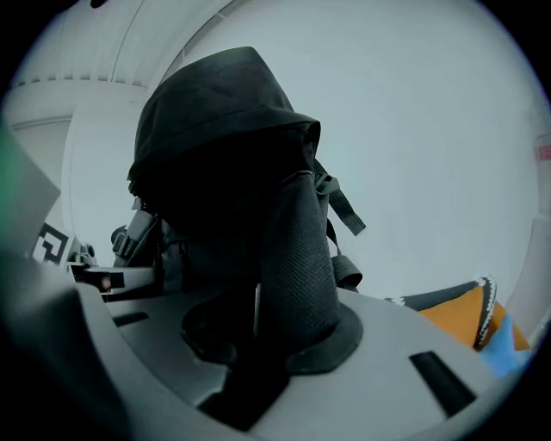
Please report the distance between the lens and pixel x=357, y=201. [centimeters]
I'd estimate 35.8 cm.
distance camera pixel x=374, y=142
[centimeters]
That's 29.9 cm.
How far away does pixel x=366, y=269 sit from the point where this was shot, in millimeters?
Close to 376 mm.
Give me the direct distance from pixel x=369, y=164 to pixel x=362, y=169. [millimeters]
Approximately 25 mm.
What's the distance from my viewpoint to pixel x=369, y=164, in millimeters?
Approximately 320 mm.
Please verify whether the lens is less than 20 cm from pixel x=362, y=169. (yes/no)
No
